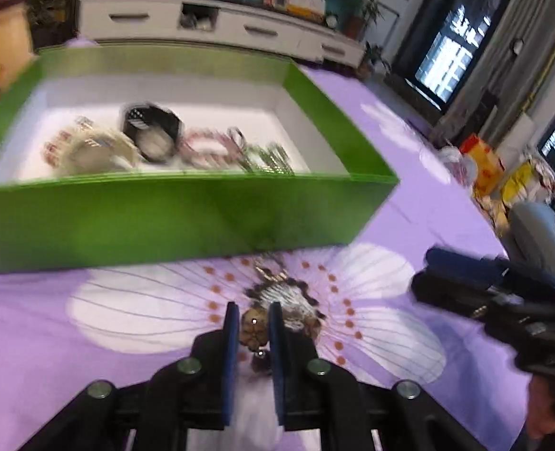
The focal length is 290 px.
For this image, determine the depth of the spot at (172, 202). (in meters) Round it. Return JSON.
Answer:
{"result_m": 0.13}
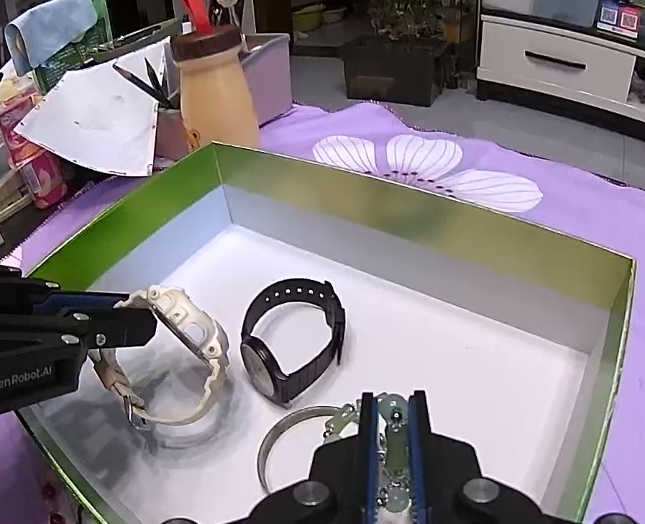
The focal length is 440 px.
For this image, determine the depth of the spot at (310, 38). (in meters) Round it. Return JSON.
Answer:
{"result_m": 2.81}
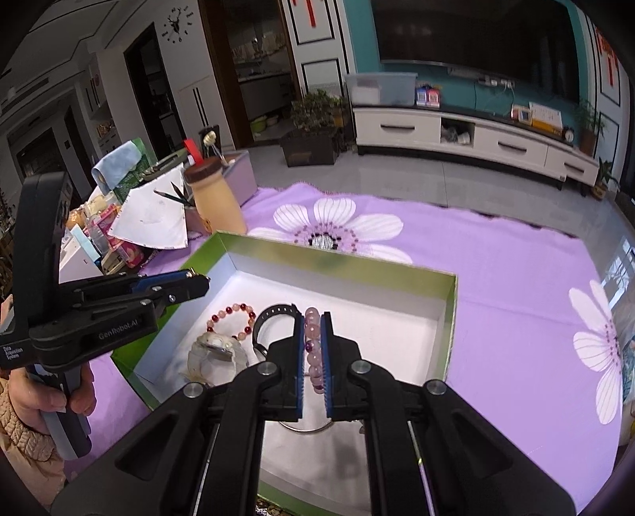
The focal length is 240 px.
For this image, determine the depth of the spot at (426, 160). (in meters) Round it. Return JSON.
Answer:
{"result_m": 1.52}
